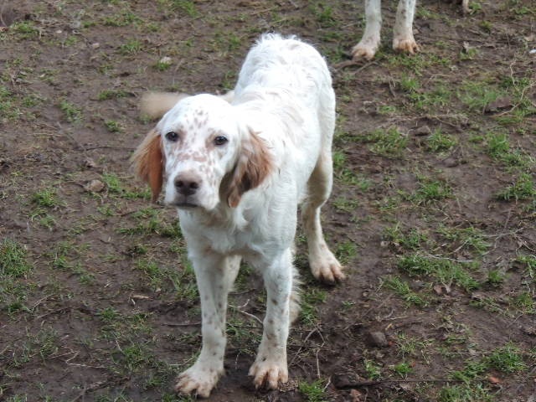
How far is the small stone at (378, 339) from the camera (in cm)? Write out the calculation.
Edges: (366, 339), (387, 339)
True size ≈ 10.1 cm
Size in pixels = 387 − 366 = 21 px
Focal length ≈ 810 px
Depth = focal length × true size / size in pixels = 810 × 10.1 / 21 = 389.6 cm
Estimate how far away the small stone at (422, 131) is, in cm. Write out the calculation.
Edges: (414, 134), (430, 128)
True size ≈ 11.6 cm
Size in pixels = √((430 − 414)² + (134 − 128)²) = 17 px
Depth = focal length × true size / size in pixels = 810 × 11.6 / 17 = 552.7 cm
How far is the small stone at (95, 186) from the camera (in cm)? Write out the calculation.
Edges: (83, 187), (104, 185)
True size ≈ 13.3 cm
Size in pixels = √((104 − 83)² + (187 − 185)²) = 21 px
Depth = focal length × true size / size in pixels = 810 × 13.3 / 21 = 513.0 cm
